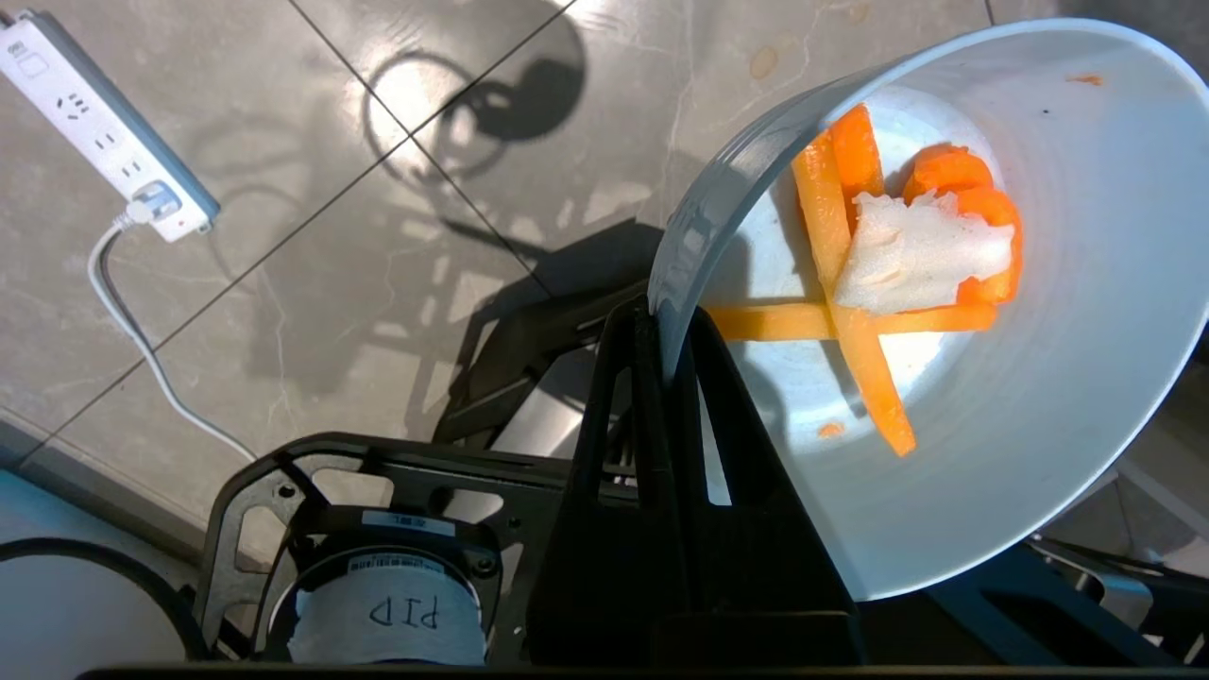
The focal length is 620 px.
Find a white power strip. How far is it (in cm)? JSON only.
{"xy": [104, 124], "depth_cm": 58.2}
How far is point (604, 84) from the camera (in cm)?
66.7
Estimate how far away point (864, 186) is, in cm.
11.9
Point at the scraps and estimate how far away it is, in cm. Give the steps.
Location: (897, 256)
Edge pixels: (916, 310), (940, 196)
Size in the image = sqrt((940 - 916)^2 + (310 - 196)^2) = 116 px
Physical size ≈ 2.3 cm
Distance from the camera = focal length * physical size / size in the image = 620 * 2.3 / 116 = 12.3 cm
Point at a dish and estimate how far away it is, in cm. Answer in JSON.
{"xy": [1040, 397], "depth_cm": 13.6}
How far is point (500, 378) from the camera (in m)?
0.632
